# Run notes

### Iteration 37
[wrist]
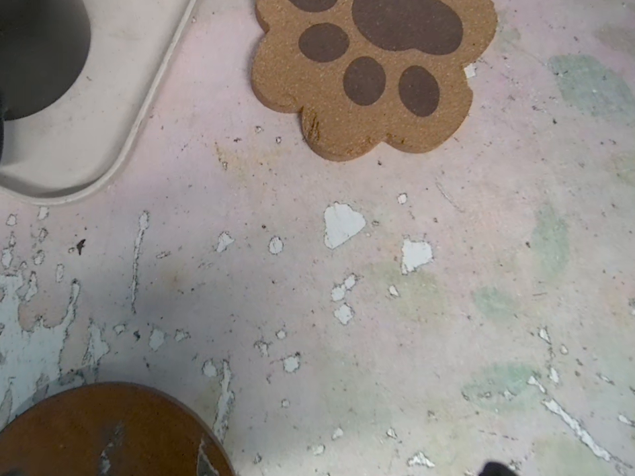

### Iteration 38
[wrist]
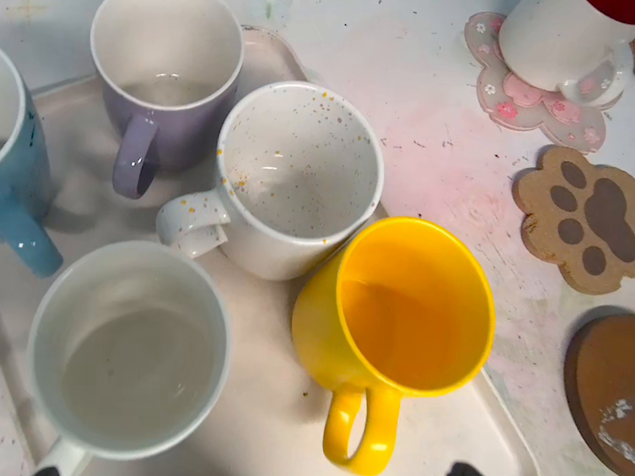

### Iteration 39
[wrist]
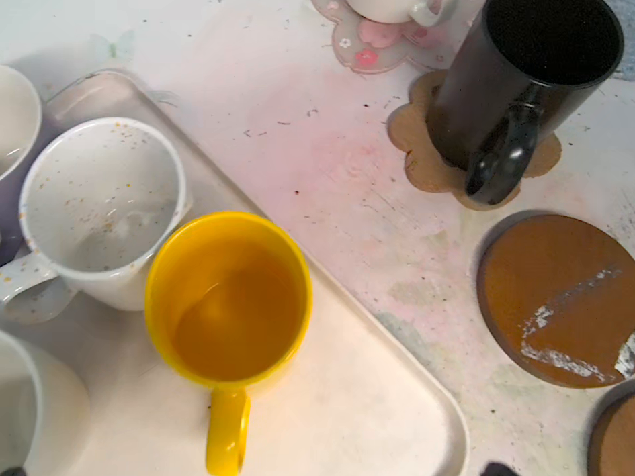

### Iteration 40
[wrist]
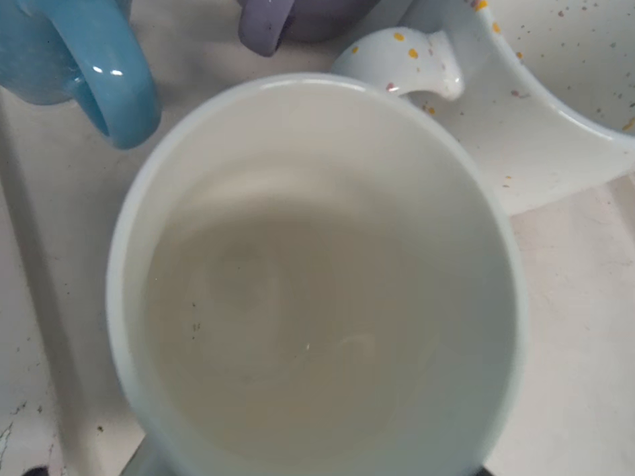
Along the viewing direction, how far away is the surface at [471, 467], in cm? 9.0 cm
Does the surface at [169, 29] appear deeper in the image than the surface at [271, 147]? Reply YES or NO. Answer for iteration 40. YES
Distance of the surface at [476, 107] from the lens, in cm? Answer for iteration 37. 23.3 cm
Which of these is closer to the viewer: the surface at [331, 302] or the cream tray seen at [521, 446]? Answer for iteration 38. the surface at [331, 302]
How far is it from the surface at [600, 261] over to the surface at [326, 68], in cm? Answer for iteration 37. 15.2 cm
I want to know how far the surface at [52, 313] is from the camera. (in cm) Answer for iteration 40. 15.9 cm
